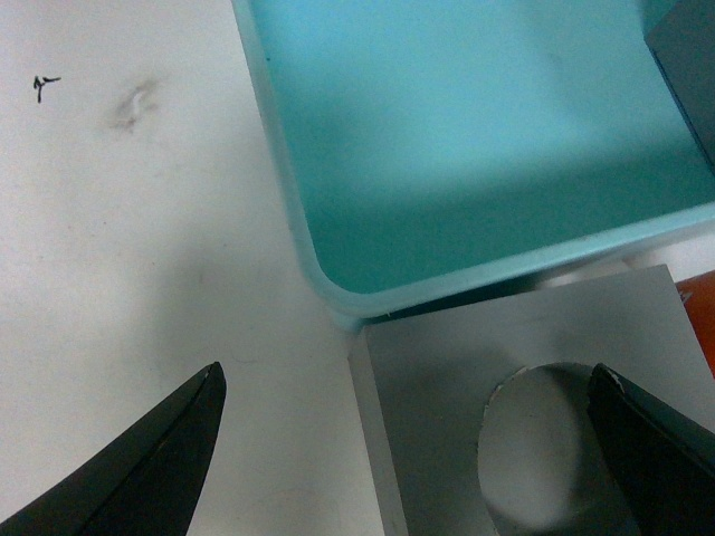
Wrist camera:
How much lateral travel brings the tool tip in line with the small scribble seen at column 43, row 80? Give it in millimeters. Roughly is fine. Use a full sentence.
The horizontal offset in the image from the tool tip to the small scribble seen at column 43, row 80 is 163mm left.
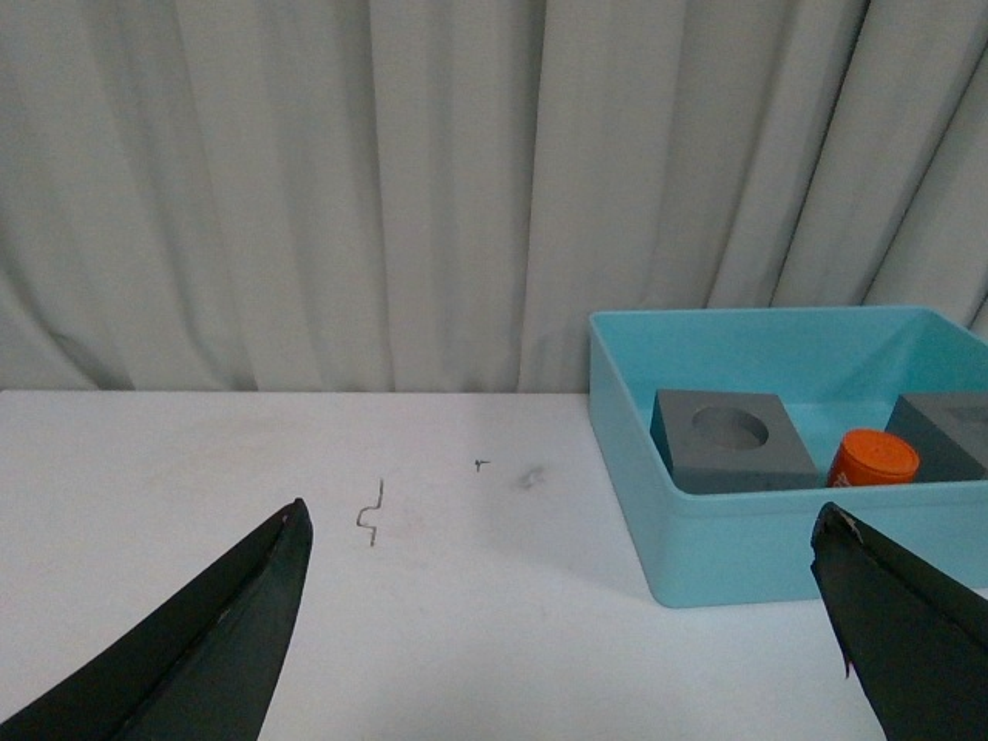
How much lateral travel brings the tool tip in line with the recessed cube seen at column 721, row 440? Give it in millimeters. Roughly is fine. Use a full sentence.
The horizontal offset in the image from the tool tip to the recessed cube seen at column 721, row 440 is 147mm right.
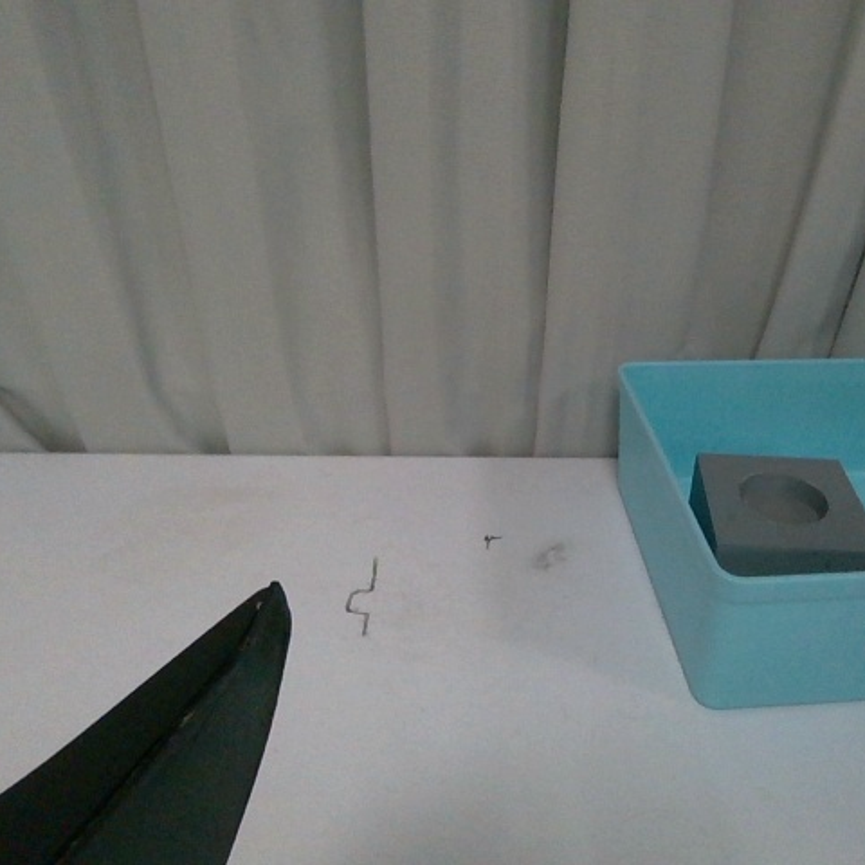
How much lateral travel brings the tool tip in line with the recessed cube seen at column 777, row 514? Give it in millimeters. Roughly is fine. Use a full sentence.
The horizontal offset in the image from the tool tip to the recessed cube seen at column 777, row 514 is 152mm right.
